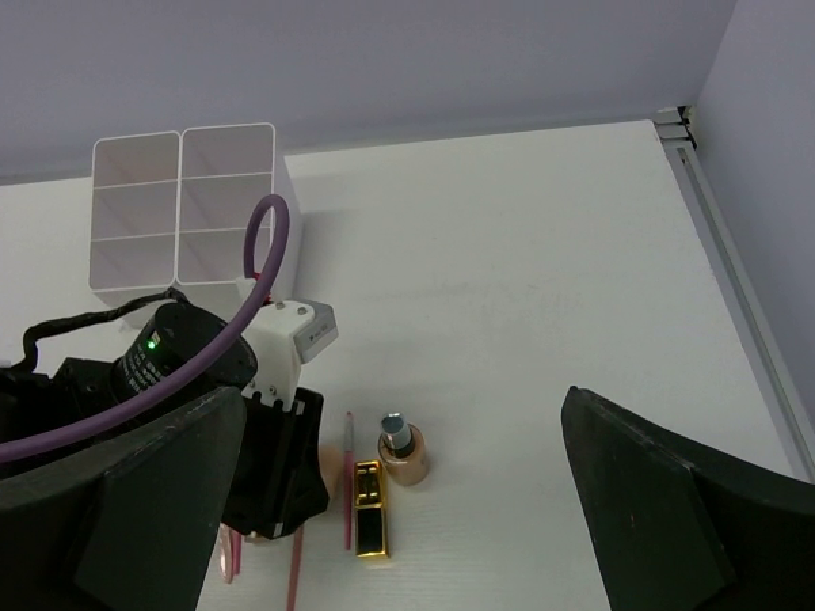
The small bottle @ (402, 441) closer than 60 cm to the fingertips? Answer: yes
